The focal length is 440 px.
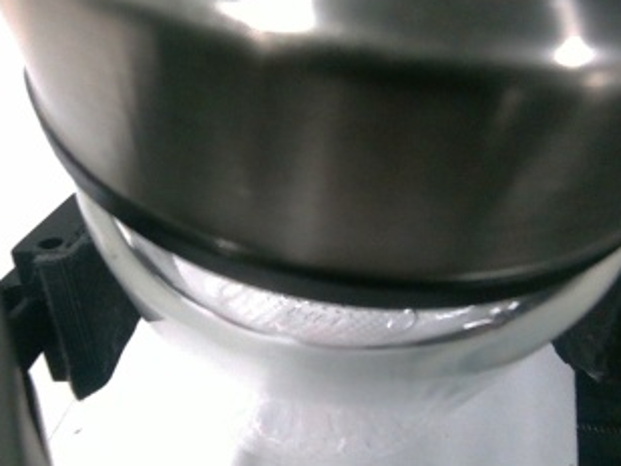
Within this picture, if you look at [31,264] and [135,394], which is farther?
[135,394]

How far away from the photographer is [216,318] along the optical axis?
2.56 inches

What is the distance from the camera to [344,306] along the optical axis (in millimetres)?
61

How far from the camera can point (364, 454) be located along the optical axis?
17.0 cm

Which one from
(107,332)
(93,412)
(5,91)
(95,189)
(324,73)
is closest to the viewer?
(324,73)

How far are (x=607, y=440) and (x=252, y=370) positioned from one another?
0.19 m

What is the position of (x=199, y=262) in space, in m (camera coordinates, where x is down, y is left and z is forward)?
(0.004, 0.016, 0.061)

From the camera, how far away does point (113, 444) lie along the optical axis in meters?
0.17

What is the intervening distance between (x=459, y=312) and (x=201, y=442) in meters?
0.14

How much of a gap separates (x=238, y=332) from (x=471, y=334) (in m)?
0.03

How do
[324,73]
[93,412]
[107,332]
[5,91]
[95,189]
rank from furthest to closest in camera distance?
[5,91] > [93,412] > [107,332] > [95,189] > [324,73]

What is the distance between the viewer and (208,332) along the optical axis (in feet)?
0.22

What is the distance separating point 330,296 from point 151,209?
0.088 ft

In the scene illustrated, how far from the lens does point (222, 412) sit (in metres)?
0.18

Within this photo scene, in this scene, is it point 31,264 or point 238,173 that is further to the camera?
point 31,264

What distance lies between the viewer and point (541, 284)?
0.06 metres

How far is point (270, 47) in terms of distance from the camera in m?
0.04

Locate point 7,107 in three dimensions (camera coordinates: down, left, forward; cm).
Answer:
(-7.9, 19.1, 26.7)

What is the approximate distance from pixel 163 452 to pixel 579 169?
0.17 metres

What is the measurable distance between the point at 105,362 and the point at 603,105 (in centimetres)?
8.8

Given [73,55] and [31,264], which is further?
[31,264]

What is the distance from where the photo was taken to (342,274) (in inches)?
2.26

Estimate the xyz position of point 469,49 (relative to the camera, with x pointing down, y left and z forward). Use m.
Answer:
(-0.017, -0.015, 0.041)
